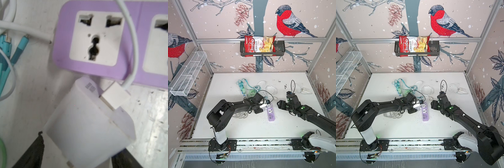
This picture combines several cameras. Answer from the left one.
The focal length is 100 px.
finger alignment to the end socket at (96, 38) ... right by 1.6 cm, up by 8.0 cm
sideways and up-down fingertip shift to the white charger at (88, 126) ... right by 0.9 cm, up by 3.3 cm
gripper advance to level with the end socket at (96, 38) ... 2.0 cm
